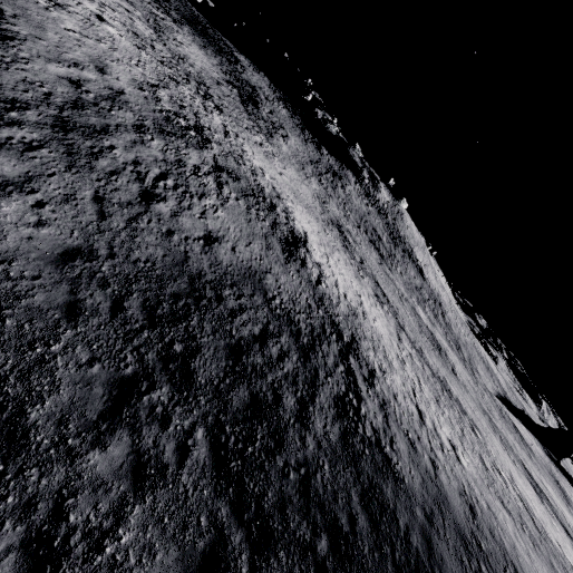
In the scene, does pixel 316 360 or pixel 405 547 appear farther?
pixel 316 360

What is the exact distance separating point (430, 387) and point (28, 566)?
27.0 metres

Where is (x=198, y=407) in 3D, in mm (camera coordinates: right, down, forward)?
(-2366, 3227, 9593)

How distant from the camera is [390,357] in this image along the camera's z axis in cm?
2368

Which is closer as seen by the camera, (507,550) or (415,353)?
(507,550)

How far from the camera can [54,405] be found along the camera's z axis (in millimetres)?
7111

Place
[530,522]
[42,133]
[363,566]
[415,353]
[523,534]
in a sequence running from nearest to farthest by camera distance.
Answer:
[363,566], [42,133], [523,534], [530,522], [415,353]

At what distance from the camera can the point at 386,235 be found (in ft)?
239

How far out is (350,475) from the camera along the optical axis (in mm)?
12190

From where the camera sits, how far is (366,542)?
1078 cm

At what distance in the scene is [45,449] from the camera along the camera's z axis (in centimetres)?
657

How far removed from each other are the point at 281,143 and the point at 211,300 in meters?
46.5

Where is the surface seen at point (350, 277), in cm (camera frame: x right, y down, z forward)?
(562, -91, 3188)

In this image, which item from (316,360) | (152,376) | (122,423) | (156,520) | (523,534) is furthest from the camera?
(523,534)

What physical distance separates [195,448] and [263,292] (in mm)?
7977

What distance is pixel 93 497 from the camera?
21.9 feet

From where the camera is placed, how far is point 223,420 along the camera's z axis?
9.90 m

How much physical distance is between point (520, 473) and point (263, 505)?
120 ft

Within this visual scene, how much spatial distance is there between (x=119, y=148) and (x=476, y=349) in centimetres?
8202

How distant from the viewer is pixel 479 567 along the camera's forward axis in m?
14.1

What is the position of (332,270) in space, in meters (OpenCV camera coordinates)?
(3.48, -1.29, 27.36)

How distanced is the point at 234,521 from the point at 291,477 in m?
2.38

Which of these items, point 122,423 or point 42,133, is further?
point 42,133
